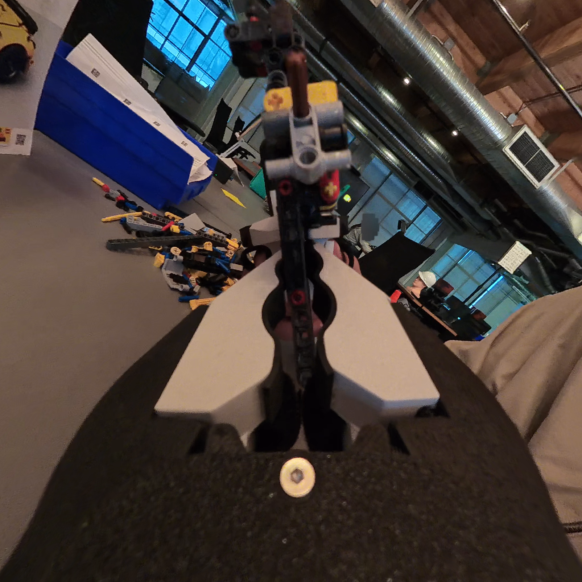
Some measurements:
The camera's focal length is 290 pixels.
> Along the viewing direction, how far away is the spot at (436, 113)? Give it in millimetres. Say it as you would aloud.
Four thousand three hundred sixty-nine millimetres.
> what depth is the spot at (134, 37) at
Give it in millimetres. Say it as you would aloud.
One thousand two hundred eight millimetres.
> Is the camera more than 220 millimetres away from the spot at (38, 96)?
Yes.
> Quick one: depth of the spot at (139, 250)? Give it in millimetres. Say it as you would aloud.
Three hundred thirty-eight millimetres.
